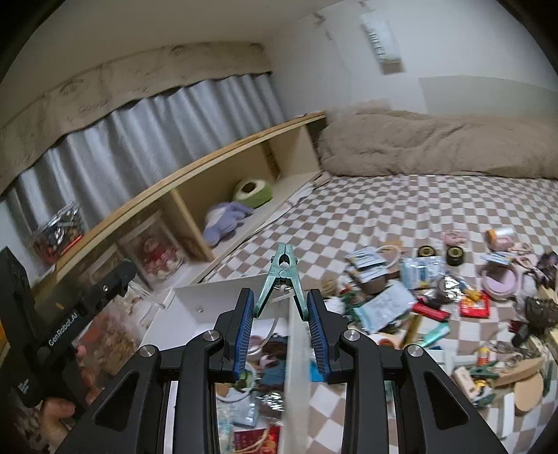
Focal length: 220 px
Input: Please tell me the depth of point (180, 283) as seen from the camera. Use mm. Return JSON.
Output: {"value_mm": 592}
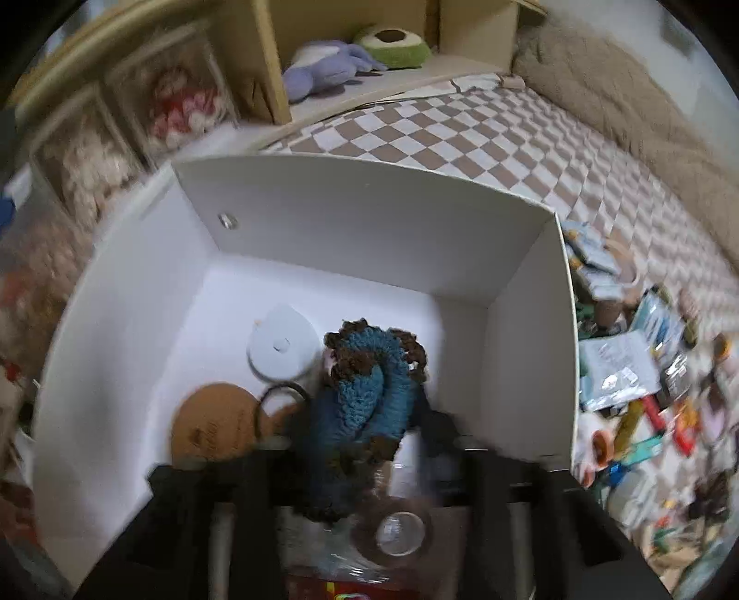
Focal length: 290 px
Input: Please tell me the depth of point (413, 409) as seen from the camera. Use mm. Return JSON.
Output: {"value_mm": 100}
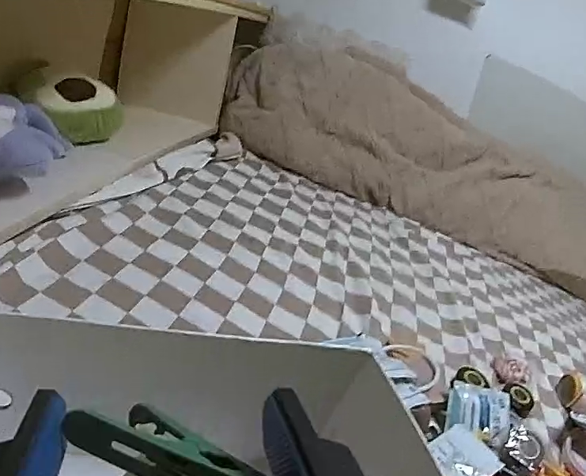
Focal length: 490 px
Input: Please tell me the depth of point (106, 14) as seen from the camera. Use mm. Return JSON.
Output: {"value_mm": 883}
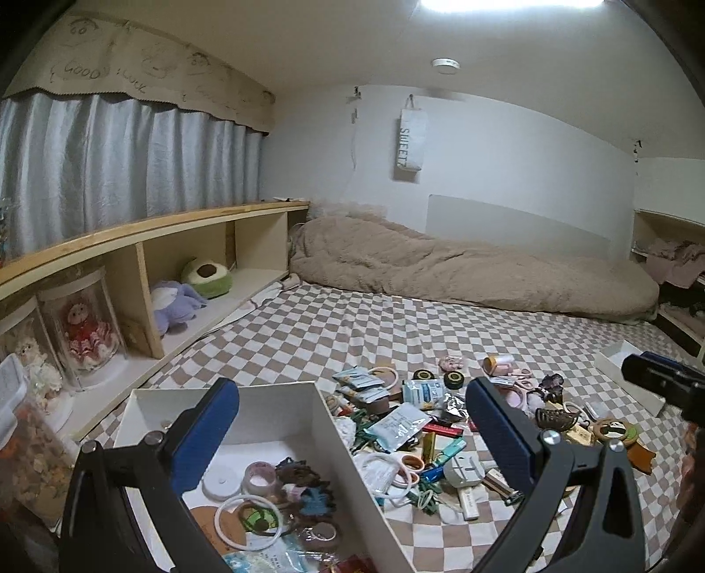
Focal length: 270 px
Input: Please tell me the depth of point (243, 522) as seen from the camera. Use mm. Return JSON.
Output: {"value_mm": 221}
